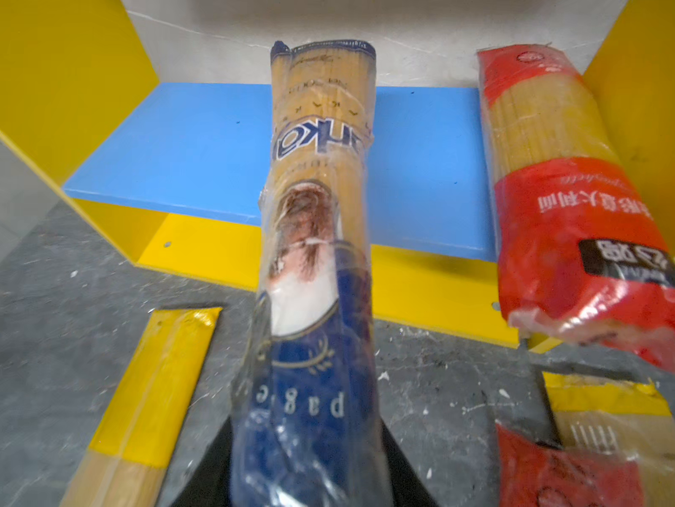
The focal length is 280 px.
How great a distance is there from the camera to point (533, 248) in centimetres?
17.3

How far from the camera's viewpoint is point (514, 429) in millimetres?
278

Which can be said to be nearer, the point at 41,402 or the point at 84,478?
the point at 84,478

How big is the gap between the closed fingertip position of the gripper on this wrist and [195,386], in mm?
259

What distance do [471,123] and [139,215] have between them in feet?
1.352

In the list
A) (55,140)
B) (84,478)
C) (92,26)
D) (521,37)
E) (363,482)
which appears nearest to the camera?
(363,482)

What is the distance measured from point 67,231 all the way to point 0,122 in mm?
273

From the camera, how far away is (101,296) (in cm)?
35.4

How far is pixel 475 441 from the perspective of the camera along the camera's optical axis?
0.272 meters

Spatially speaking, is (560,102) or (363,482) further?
(560,102)

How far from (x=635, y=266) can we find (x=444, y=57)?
37.6 cm

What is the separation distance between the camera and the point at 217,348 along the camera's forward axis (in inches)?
12.42

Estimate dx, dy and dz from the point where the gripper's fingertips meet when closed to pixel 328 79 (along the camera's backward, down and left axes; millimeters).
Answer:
(-27, -119, -8)

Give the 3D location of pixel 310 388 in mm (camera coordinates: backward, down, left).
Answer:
(-58, 26, 6)

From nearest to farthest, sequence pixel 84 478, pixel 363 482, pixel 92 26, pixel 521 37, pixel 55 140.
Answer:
pixel 363 482 → pixel 84 478 → pixel 55 140 → pixel 92 26 → pixel 521 37

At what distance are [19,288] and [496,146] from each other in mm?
618

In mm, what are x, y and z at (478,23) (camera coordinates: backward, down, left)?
(-384, -273, -175)

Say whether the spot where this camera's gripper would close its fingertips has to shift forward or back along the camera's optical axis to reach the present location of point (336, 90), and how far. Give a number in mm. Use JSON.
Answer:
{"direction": "forward", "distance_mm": 24}

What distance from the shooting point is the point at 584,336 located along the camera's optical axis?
0.502 feet

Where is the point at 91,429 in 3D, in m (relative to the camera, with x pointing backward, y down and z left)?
(-0.270, 0.175, 0.261)

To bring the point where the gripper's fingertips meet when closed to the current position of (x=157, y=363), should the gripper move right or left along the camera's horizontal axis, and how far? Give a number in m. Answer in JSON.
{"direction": "left", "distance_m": 0.178}

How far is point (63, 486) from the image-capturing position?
244mm

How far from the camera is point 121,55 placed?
308 millimetres

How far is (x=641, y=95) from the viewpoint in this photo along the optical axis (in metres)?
0.235

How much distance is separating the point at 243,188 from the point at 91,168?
0.603ft

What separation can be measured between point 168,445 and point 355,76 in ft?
1.048
